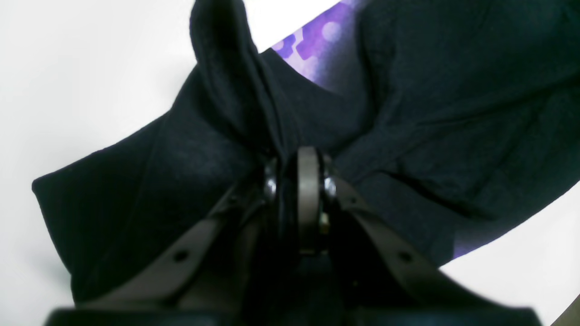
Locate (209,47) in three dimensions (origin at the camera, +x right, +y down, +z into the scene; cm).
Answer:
(-4.2, -5.8, 12.2)

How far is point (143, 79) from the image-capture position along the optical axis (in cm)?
16.4

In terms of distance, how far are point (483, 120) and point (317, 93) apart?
0.314 ft

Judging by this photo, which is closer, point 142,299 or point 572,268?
point 142,299

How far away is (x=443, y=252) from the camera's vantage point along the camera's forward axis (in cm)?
13.7

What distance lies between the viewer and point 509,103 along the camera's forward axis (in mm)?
137

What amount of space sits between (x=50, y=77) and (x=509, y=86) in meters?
0.297

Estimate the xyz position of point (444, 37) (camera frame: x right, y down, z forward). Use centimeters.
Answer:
(8.6, -7.3, 14.0)

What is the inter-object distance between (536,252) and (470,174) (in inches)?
2.79

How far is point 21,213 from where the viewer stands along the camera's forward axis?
0.565 ft

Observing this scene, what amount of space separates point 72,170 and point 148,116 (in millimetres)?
57

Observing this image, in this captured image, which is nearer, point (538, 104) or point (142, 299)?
point (142, 299)

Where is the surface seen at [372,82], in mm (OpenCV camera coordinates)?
(45, -48, 143)

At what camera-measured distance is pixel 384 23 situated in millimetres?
141

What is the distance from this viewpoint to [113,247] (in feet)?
0.484

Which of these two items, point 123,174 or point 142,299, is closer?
point 142,299

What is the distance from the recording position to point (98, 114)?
0.167 metres

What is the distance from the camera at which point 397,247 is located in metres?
0.063

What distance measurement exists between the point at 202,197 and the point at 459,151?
14.8 centimetres

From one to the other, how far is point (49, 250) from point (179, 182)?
0.122m

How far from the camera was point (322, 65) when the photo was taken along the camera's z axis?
0.510 ft
